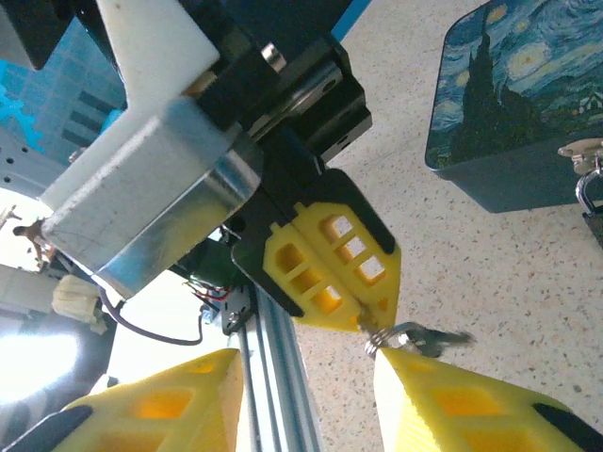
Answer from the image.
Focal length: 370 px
From the camera, how far is the point at (458, 204), in cm? -> roughly 29.8 centimeters
From the camera, how far is the point at (144, 198), in cm? -> roughly 7.0 centimeters
From the camera, how far is the point at (22, 280), in cm? -> roughly 409.3 centimeters
From the camera, how far is the point at (386, 256), in cm? -> roughly 13.6 centimeters
From the camera, how far is the point at (275, 284), in cm? -> roughly 13.7 centimeters
From the camera, how far is the point at (324, 438), in cm? -> roughly 31.1 centimeters
If I'm looking through this camera, how far away is the point at (267, 27), in cm? -> roughly 64.8 centimeters
Using depth, how far is the point at (144, 198) from the point at (22, 280), in cm? -> roughly 512.3 centimeters
